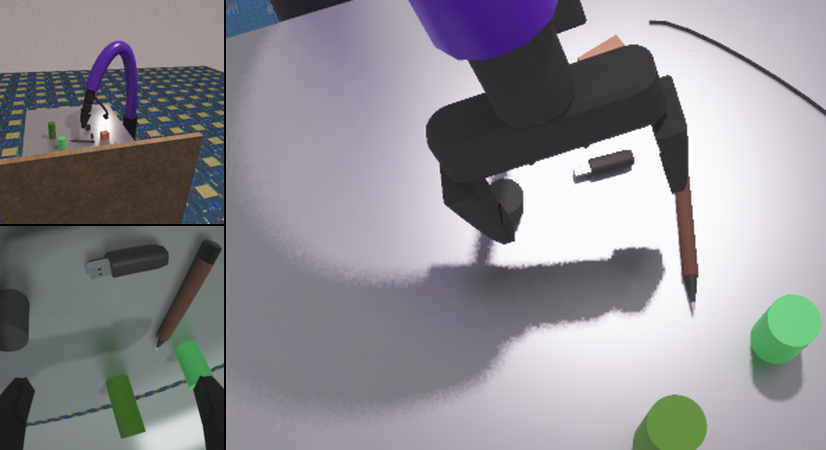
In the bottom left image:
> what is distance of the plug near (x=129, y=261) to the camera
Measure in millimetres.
92 millimetres.
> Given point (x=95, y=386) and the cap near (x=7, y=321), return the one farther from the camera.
Point (x=95, y=386).
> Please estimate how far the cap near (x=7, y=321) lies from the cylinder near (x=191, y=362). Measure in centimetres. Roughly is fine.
20 centimetres.
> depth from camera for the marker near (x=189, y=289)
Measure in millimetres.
126 millimetres.
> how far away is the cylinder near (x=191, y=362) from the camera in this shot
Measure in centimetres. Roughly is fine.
21 centimetres.
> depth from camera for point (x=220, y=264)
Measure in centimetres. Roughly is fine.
12 centimetres.
